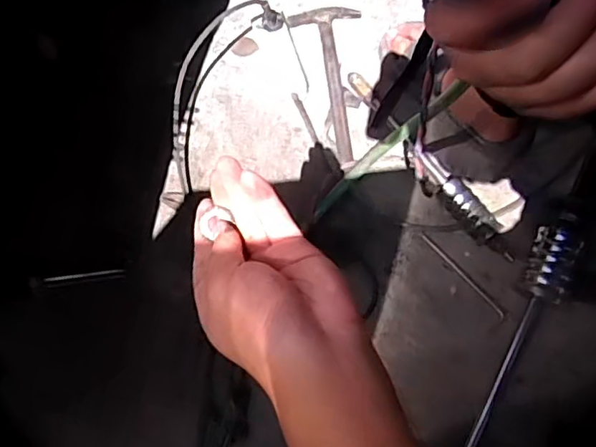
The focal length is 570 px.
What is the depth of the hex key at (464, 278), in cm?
86.1
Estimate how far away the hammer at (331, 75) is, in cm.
93.9
